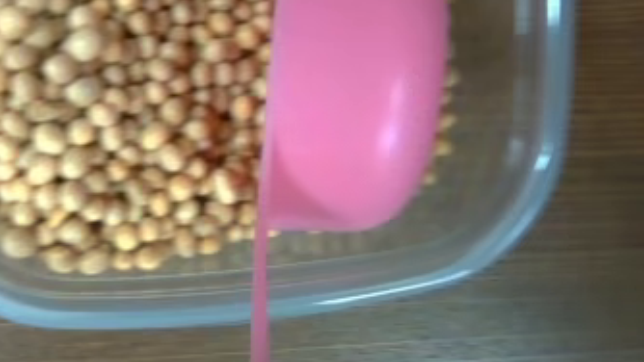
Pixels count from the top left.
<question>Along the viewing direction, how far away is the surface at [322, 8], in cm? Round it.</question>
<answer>10 centimeters</answer>
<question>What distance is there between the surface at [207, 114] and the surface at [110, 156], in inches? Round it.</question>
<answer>1 inch</answer>
